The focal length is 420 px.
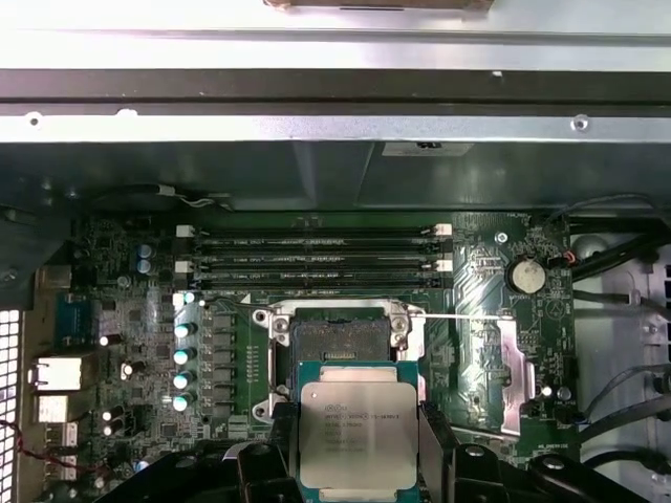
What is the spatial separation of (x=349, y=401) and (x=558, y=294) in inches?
6.64

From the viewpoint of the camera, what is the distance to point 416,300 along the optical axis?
250 millimetres

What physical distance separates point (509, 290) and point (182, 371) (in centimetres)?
20.1

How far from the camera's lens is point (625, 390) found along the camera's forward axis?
0.862 feet

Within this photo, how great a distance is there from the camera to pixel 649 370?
0.257m

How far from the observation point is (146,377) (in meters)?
0.244

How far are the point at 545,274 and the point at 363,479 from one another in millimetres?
172

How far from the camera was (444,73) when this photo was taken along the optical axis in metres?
0.104

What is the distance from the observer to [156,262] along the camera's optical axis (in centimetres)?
24.8

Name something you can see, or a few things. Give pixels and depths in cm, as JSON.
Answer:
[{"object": "cpu cover", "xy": [514, 367], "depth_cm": 20.6}]

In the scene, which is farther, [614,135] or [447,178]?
[447,178]

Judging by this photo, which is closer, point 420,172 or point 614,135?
point 614,135

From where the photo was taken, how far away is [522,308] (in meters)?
0.252

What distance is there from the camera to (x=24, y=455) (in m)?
0.210

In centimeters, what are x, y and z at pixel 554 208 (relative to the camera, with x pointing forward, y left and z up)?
(25.0, -13.3, 2.9)

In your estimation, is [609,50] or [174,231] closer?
[174,231]

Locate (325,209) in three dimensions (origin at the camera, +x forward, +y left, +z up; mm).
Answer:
(248, 5, 28)

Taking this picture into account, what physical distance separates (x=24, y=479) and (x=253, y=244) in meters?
0.167
